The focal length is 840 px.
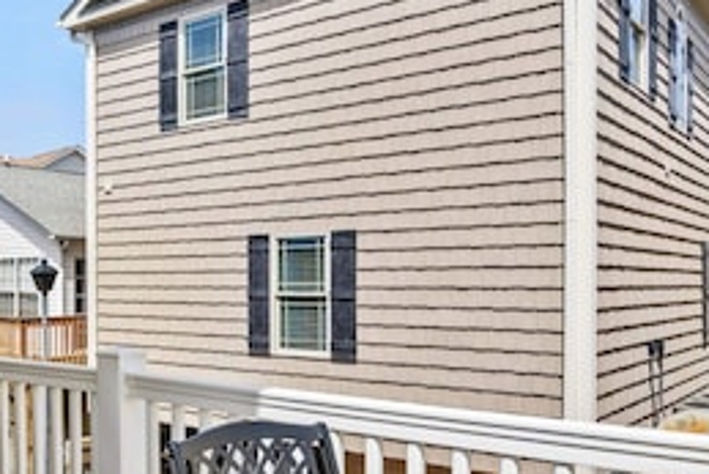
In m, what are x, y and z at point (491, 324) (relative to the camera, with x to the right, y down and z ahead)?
(1.04, 0.71, 6.95)

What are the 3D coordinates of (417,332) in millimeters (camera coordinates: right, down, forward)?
(499, 827, 7320)

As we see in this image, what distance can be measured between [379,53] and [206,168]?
2.20 meters

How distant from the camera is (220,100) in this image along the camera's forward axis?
8783 millimetres

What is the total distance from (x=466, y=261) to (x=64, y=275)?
32.6ft

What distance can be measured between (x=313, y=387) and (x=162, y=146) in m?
3.20

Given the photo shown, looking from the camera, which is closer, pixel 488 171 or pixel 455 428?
pixel 455 428

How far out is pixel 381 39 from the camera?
307 inches

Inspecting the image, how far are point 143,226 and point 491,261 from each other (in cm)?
411

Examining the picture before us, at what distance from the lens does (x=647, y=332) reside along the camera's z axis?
27.0ft

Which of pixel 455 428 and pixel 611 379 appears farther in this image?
pixel 611 379

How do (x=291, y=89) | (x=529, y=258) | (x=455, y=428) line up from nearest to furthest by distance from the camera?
(x=455, y=428)
(x=529, y=258)
(x=291, y=89)

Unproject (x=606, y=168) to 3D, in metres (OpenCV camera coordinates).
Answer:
(1.89, -0.51, 7.05)

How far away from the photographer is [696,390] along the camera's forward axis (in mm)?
10291

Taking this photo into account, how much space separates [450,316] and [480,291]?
13.0 inches

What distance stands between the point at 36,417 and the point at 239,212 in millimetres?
4975

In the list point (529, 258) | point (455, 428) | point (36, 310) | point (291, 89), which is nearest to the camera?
point (455, 428)

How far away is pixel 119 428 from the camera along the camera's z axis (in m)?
3.25

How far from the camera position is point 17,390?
3.80 metres

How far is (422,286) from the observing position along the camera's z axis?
7334mm

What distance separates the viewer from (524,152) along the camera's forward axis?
6.90 meters

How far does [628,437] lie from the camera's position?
2254mm
